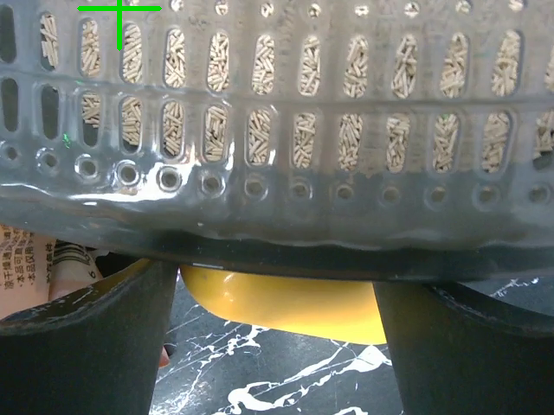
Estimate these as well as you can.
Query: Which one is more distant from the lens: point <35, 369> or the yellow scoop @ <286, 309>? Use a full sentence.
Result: Comparing point <35, 369> with the yellow scoop @ <286, 309>, the object at greater depth is the yellow scoop @ <286, 309>.
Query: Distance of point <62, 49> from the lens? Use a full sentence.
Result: Point <62, 49> has a depth from the camera of 7.4 centimetres.
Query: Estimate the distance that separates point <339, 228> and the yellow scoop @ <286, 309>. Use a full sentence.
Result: Measured in 3D, the distance from point <339, 228> to the yellow scoop @ <286, 309> is 6.7 centimetres.
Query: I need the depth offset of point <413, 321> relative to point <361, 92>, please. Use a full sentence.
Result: The depth of point <413, 321> exceeds that of point <361, 92> by 3.1 centimetres.
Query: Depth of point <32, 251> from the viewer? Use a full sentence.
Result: The camera is separated from point <32, 251> by 12.8 centimetres.
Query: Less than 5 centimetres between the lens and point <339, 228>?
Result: No
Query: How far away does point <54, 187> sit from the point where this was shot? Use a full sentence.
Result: The estimated depth of point <54, 187> from the camera is 8.5 centimetres.
